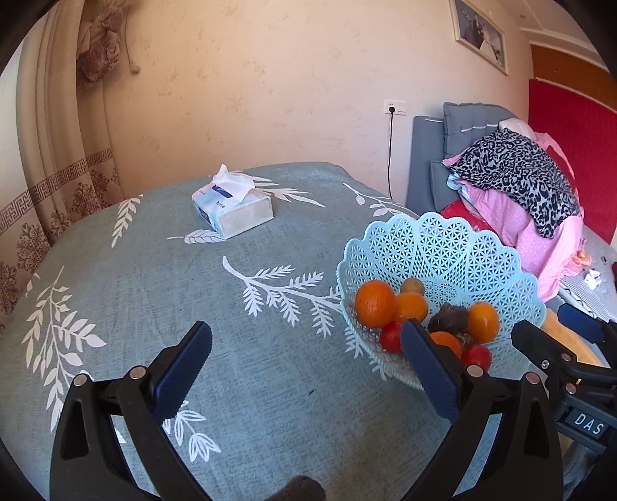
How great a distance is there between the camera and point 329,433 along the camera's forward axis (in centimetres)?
13.6

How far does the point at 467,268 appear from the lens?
0.236 metres

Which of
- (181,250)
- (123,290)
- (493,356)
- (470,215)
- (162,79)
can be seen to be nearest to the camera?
(493,356)

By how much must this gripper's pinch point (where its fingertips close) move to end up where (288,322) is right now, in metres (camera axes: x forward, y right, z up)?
(0.091, -0.017, -0.031)

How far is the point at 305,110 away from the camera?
102.0 centimetres

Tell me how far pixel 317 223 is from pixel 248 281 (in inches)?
5.85

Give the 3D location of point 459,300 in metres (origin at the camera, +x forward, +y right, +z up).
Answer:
(0.219, 0.170, -0.051)

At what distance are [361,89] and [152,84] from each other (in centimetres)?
105.4

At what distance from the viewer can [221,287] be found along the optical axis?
260mm

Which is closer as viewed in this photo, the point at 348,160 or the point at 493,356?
the point at 493,356

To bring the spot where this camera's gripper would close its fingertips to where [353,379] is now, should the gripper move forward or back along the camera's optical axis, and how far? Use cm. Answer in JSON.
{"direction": "forward", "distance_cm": 4.2}

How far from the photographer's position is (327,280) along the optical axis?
0.880ft

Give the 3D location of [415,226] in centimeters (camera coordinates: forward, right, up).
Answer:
(26.1, 13.1, 3.3)

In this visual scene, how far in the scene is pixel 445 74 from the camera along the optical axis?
1.098m

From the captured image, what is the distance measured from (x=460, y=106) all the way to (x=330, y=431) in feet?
5.540

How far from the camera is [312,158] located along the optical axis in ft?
3.847

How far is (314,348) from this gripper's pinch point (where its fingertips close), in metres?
0.083

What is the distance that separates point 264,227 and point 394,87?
133.9 cm

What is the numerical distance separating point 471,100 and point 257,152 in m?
1.782

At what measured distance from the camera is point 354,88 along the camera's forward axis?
3.374 ft

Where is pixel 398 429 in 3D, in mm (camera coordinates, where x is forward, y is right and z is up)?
(132, 69, -131)

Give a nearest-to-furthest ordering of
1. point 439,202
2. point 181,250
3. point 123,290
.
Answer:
point 123,290
point 181,250
point 439,202

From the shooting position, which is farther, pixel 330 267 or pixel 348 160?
pixel 348 160

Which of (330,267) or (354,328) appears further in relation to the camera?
(330,267)

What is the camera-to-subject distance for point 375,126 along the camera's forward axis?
119.1cm

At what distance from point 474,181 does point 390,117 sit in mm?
626

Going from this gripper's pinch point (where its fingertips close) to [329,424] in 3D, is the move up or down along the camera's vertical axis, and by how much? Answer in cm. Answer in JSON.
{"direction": "down", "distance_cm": 9.1}
